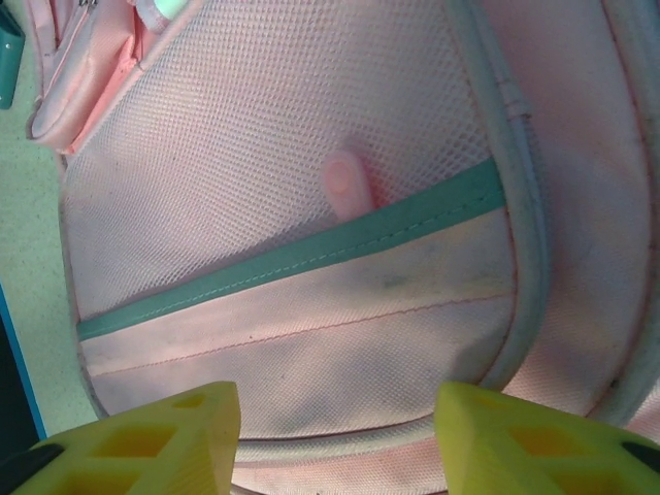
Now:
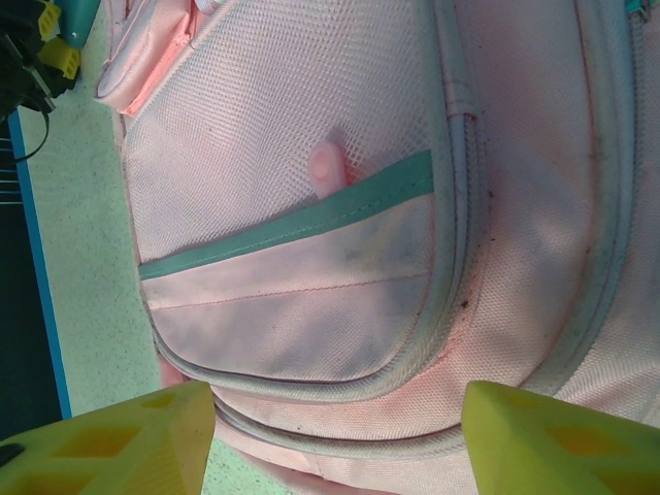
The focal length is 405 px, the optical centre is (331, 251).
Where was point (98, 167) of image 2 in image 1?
[40, 209]
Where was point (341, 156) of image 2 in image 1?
moved
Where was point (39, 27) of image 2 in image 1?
out of view
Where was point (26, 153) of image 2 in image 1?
out of view
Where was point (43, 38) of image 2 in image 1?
out of view
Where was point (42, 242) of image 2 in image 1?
[3, 291]
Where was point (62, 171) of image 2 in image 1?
[11, 219]
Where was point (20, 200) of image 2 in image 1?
out of view
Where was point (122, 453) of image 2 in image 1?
on the gripper
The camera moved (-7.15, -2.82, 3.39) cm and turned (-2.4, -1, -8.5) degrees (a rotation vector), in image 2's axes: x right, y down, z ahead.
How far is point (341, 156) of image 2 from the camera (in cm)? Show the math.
Match in image 1: it moved, so can't triangulate
Estimated depth ~ 12.3 cm
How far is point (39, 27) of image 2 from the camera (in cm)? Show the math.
Match in image 1: out of view, so can't triangulate
Estimated depth ~ 41.4 cm
